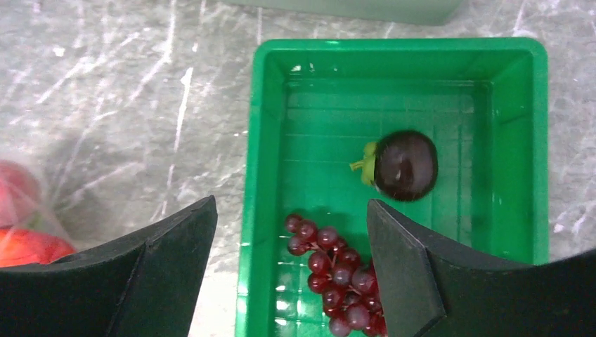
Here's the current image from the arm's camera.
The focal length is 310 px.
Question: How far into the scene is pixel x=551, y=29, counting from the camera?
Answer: 12.0 in

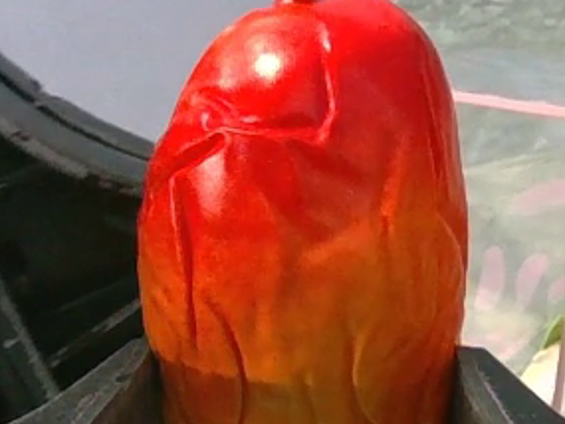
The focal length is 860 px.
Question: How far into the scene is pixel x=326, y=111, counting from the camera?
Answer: 4.6 in

